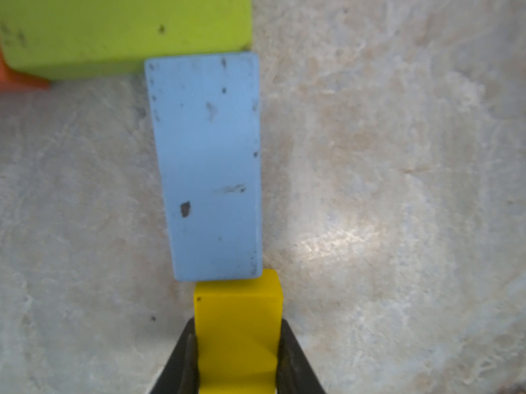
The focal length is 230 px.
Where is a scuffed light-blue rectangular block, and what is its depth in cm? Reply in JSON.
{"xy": [203, 90], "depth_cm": 5.8}
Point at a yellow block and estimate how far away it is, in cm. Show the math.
Location: (239, 307)
Opposite edges: (196, 333), (279, 333)
Apparent size = 279 − 196 = 83 px
Real size ≈ 2.8 cm
Depth = focal length × real size ÷ apparent size = 230 × 2.8 ÷ 83 = 7.8 cm
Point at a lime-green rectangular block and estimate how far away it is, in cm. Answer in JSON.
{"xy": [65, 36], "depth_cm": 5.4}
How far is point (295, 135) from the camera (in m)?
0.076
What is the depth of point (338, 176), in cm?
8.0
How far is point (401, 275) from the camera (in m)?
0.091
